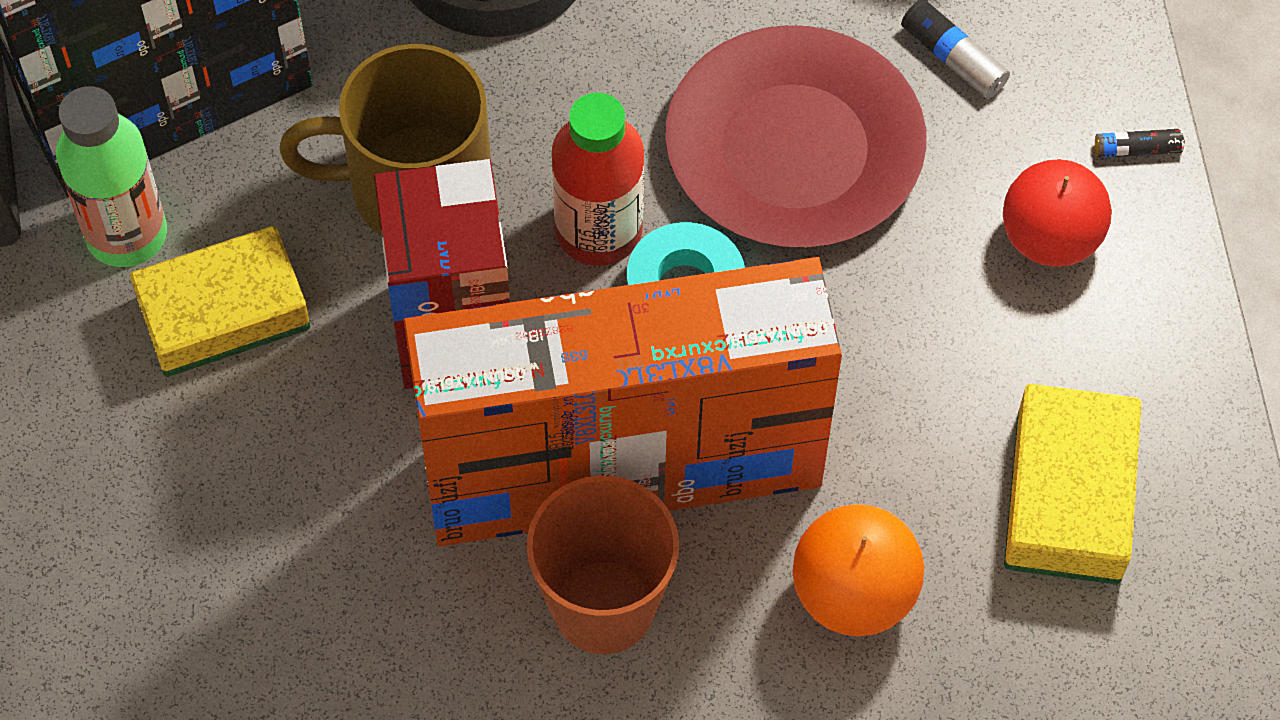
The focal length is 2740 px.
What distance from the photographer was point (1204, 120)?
7.837ft

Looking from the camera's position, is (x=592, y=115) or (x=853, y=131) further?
(x=853, y=131)

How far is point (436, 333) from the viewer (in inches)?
53.74

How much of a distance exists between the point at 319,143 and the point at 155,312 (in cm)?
15.5

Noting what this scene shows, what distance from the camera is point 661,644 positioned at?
145.8 cm

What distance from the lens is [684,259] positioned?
1559 mm

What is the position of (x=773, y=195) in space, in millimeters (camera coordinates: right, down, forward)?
(77, -95, 1582)

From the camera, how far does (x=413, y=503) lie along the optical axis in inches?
58.87

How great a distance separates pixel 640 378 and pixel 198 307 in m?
0.296

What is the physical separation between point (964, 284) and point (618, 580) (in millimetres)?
269

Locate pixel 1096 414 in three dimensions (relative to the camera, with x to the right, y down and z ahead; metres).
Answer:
(0.247, 0.030, 1.484)

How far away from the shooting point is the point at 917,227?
157.7cm

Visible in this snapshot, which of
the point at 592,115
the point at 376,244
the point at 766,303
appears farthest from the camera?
the point at 376,244

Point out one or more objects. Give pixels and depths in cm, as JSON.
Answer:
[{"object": "cup", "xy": [603, 560], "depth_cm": 147.4}]

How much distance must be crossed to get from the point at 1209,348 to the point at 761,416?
293 millimetres

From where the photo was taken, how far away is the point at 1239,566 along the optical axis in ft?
4.859

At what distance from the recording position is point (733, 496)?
1491 millimetres

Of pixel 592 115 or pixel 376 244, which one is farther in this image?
pixel 376 244
